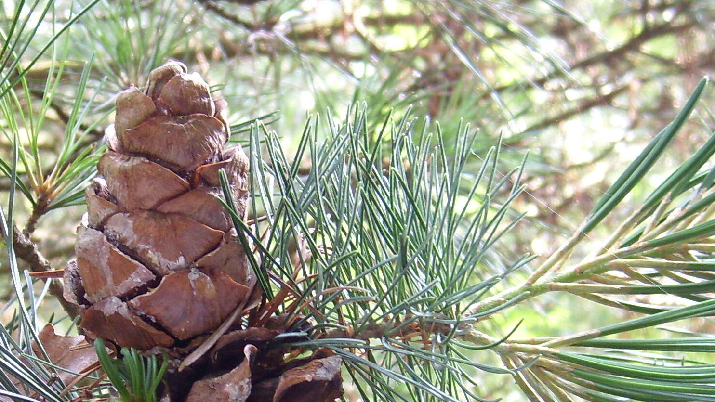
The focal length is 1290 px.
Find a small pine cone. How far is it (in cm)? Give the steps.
Pixel: (161, 219)
Edge pixels: (147, 349), (182, 65)
Apparent span = sqrt((182 - 147)^2 + (349 - 65)^2) = 286 px
Physical span: about 6.2 cm
Depth = focal length * physical span / apparent span = 1290 * 6.2 / 286 = 28.0 cm
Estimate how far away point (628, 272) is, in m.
0.292
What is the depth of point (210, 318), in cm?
28.0
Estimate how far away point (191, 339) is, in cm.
28.0
